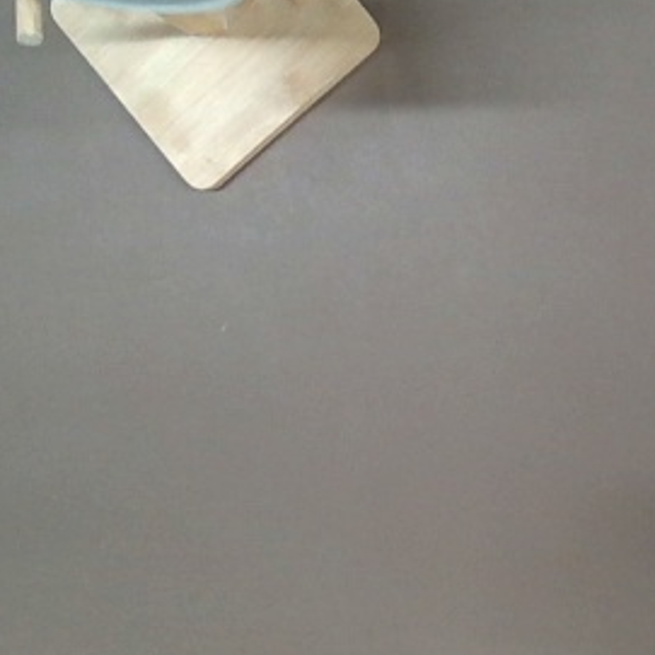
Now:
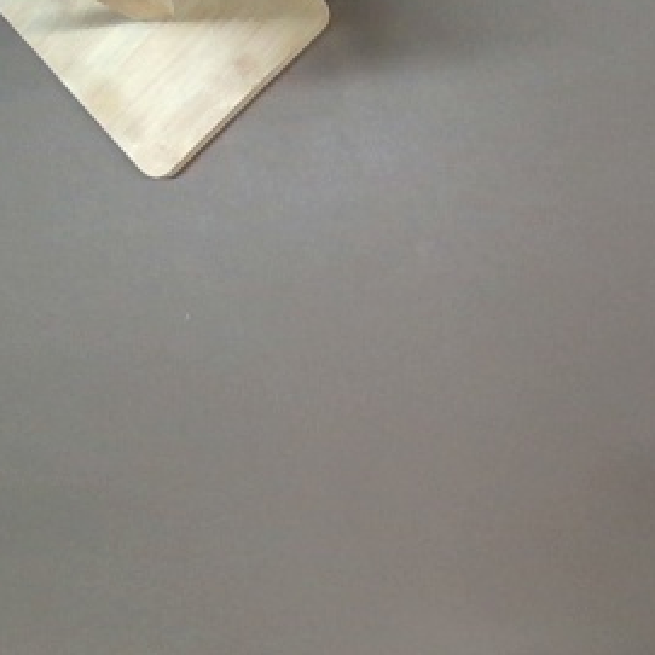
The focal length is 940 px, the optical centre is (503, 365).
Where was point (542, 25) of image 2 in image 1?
[589, 55]
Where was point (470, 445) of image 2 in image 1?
[499, 466]
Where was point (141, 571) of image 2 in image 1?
[163, 580]
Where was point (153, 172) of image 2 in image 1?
[198, 184]
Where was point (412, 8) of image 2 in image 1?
[461, 34]
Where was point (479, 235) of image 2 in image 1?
[518, 258]
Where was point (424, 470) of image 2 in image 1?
[452, 488]
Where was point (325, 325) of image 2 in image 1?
[360, 340]
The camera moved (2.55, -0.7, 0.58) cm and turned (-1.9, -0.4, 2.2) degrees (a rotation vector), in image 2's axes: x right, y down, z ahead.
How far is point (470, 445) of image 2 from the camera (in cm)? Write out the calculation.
In image 1: (499, 466)
Lens distortion: small
With the camera's turn undone = (499, 466) rotated by (1.9, 0.4, -2.2) degrees = (509, 435)
Shift in x = 509 − 470 = 39 px
Pixels from centre = 509 − 503 = 6 px
Depth = (focal length × move right − pixels from centre × move ahead) / shift = (940 × 2.55 − 6 × 0.58) / 39 = (2397 − 3.48) / 39 = 2393.52 / 39 = 61.4 cm
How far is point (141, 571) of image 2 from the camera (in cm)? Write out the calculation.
In image 1: (163, 580)
Lens distortion: small
With the camera's turn undone = (163, 580) rotated by (1.9, 0.4, -2.2) degrees = (181, 560)
Shift in x = 181 − 141 = 40 px
Pixels from centre = 181 − 503 = -322 px
Depth = (focal length × move right − pixels from centre × move ahead) / shift = (940 × 2.55 − (-322) × 0.58) / 40 = (2397 − (-186.76)) / 40 = 2583.76 / 40 = 64.6 cm
